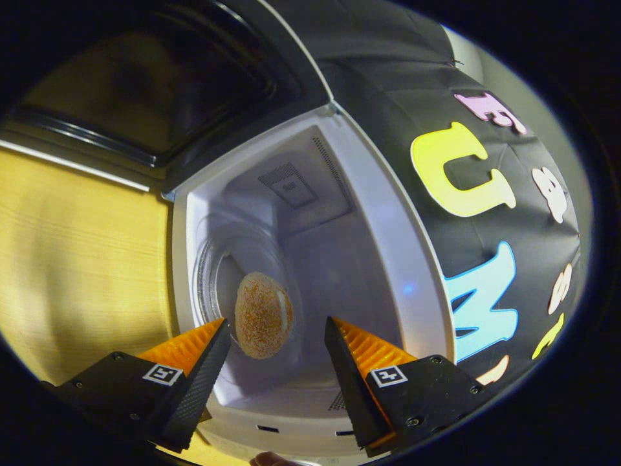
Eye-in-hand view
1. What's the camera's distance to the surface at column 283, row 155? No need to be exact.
Approximately 8 inches.
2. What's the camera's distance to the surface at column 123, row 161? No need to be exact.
Approximately 5 inches.
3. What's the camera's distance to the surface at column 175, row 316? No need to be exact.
Approximately 7 inches.
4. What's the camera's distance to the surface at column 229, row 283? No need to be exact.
Approximately 8 inches.
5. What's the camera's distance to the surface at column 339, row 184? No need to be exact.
Approximately 11 inches.
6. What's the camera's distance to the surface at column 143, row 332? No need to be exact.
Approximately 5 inches.
